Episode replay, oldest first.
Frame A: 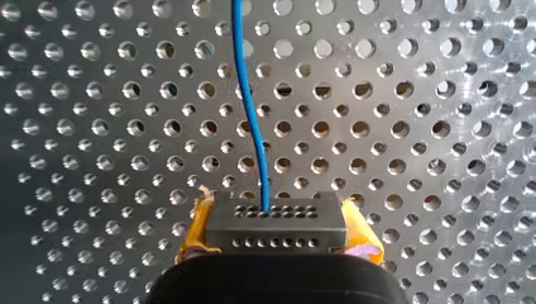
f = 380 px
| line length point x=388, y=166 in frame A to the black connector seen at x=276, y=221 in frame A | 112mm |
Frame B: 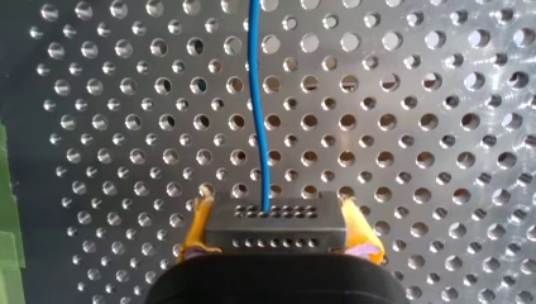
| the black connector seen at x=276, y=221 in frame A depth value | 116mm |
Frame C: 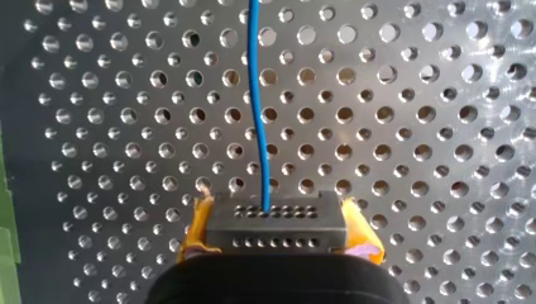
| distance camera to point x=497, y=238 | 208mm |
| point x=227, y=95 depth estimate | 206mm |
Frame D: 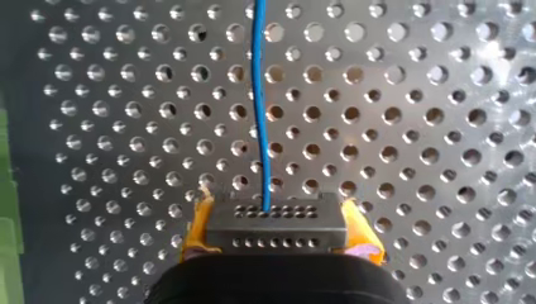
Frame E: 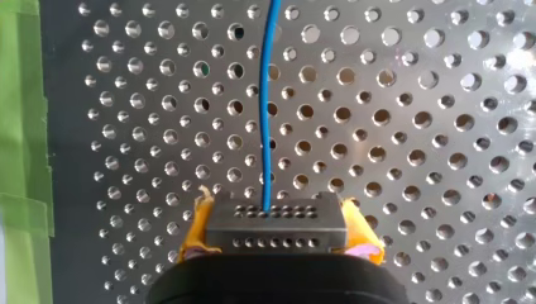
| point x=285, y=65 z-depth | 204mm |
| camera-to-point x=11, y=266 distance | 283mm |
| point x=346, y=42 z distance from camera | 196mm |
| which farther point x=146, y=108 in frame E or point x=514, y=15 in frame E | Point x=146, y=108 in frame E |
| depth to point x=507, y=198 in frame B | 202mm |
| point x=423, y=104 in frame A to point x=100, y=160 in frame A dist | 178mm |
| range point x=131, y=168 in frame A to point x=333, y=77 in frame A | 121mm |
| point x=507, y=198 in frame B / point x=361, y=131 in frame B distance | 85mm |
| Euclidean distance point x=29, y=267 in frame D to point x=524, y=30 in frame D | 321mm |
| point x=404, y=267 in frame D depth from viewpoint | 217mm |
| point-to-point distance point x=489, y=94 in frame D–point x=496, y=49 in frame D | 21mm |
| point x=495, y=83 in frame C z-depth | 187mm |
